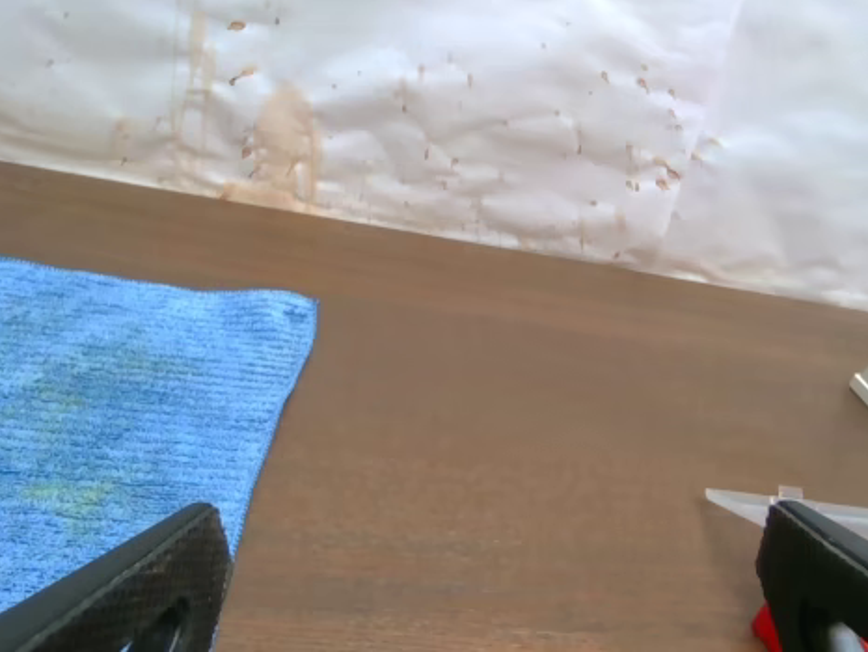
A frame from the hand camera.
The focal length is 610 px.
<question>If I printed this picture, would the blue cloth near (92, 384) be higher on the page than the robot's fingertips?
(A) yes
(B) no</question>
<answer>(A) yes</answer>
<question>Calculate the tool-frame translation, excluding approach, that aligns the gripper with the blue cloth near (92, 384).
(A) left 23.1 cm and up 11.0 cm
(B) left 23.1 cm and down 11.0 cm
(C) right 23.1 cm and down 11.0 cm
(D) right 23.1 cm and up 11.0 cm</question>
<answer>(B) left 23.1 cm and down 11.0 cm</answer>
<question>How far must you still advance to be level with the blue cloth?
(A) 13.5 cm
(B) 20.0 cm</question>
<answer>(B) 20.0 cm</answer>
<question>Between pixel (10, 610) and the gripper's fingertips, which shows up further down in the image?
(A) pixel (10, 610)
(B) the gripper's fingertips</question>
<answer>(A) pixel (10, 610)</answer>
